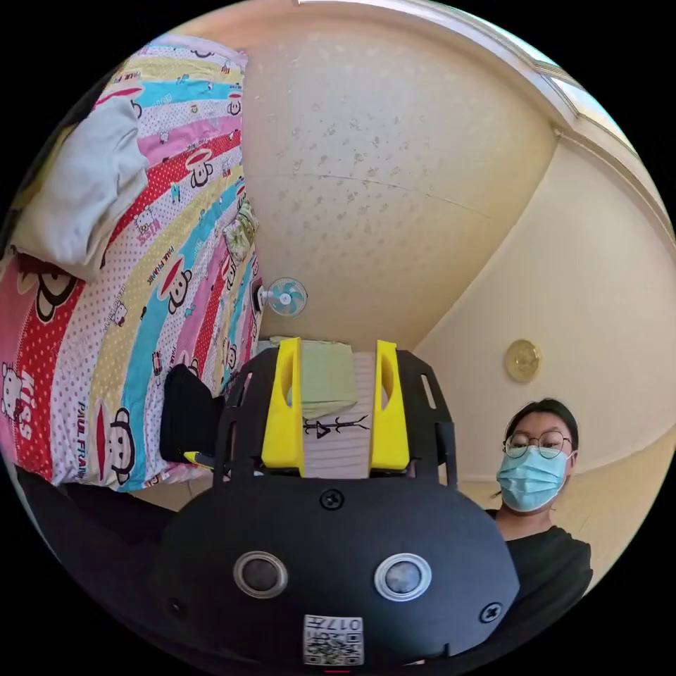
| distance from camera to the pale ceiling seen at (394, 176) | 1.22 m. |
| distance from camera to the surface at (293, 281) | 1.84 m. |
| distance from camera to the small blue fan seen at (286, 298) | 1.89 m. |
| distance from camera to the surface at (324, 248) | 1.82 m. |
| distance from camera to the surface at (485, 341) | 2.16 m. |
